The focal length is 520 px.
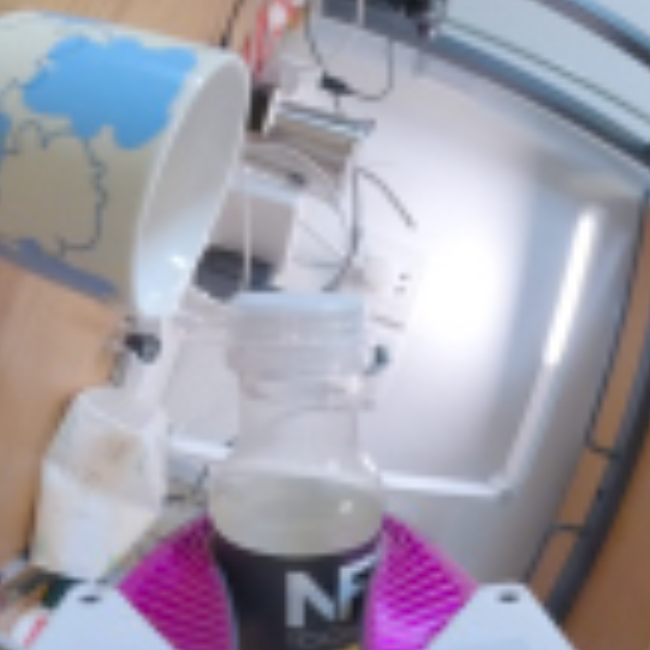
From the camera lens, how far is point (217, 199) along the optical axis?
0.602 ft

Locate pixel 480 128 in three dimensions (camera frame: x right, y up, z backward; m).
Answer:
(0.196, 0.242, -0.596)

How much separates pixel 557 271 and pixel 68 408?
55.3 centimetres

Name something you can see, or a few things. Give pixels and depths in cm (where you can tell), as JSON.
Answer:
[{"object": "blue-and-white cup", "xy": [74, 146], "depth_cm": 10.3}, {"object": "clear glass", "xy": [289, 235]}, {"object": "bottle", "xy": [301, 581], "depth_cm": 10.6}]

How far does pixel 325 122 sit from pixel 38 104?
34.3 cm

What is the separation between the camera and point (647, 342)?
1.587 feet

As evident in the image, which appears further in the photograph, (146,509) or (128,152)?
(146,509)

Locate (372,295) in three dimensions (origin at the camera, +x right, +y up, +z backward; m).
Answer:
(0.052, 0.032, -0.569)

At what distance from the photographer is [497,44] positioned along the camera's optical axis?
22.87 inches

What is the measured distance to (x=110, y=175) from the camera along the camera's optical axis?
10.5 centimetres

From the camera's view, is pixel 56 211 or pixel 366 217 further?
pixel 366 217

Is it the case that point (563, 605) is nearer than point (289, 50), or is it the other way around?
point (563, 605)

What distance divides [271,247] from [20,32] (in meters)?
0.354

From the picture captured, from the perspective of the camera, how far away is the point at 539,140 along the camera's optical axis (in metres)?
0.606

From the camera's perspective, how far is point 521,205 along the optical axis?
1.960 feet

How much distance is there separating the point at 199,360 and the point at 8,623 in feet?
1.109

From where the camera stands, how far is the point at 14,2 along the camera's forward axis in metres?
0.123

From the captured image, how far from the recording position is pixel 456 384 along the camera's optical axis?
22.78 inches
